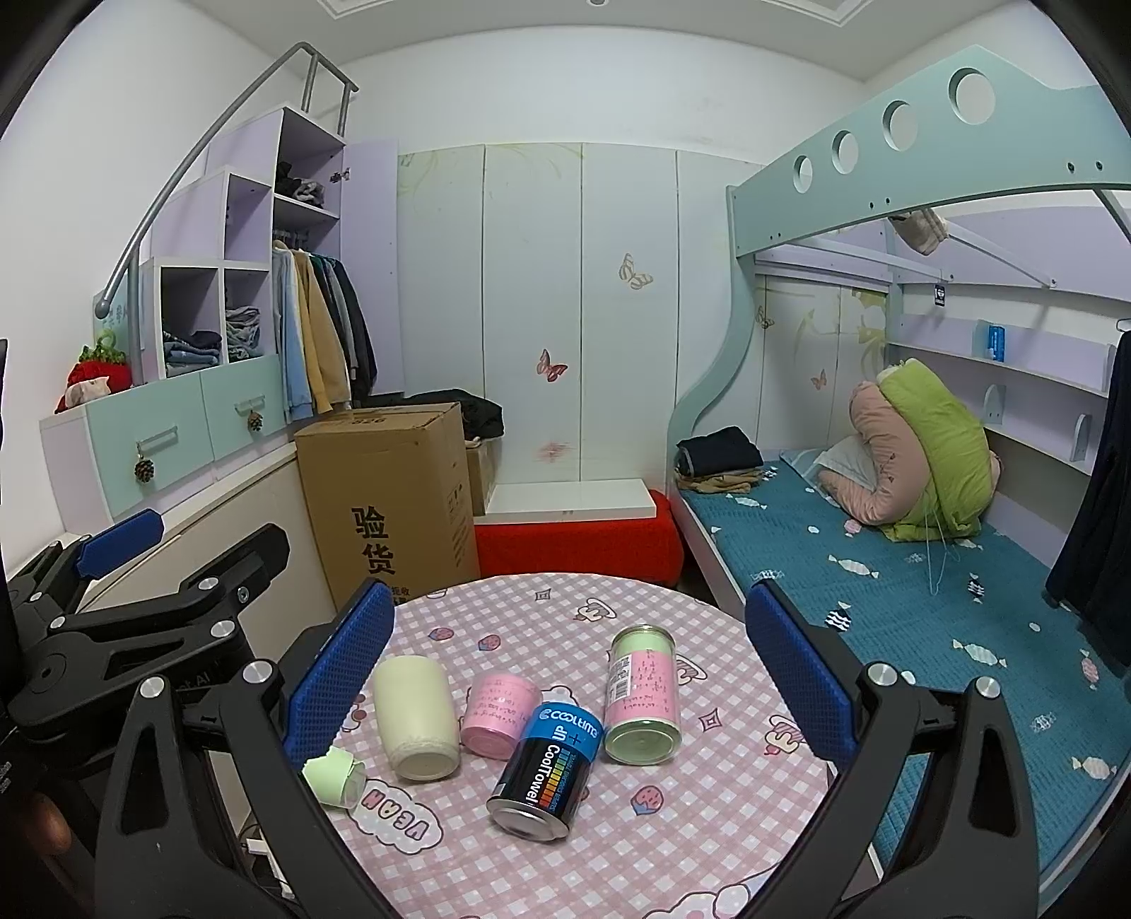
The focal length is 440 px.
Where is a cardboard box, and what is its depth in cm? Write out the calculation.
Position in the image: (485, 454)
Edges: (477, 516), (483, 441)
Size in the image = √((483 - 477)² + (516 - 441)²) = 75 px
Physical size ≈ 28.1 cm
Depth = focal length × physical size / size in the image = 440 × 28.1 / 75 = 164.9 cm
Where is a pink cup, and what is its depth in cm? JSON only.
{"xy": [504, 700], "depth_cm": 34.1}
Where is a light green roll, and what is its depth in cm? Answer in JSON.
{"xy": [414, 706], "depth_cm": 31.4}
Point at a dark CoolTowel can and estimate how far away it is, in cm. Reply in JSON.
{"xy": [536, 799], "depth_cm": 23.6}
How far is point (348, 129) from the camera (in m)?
1.349
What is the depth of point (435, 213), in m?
1.522
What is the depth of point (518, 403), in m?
1.781
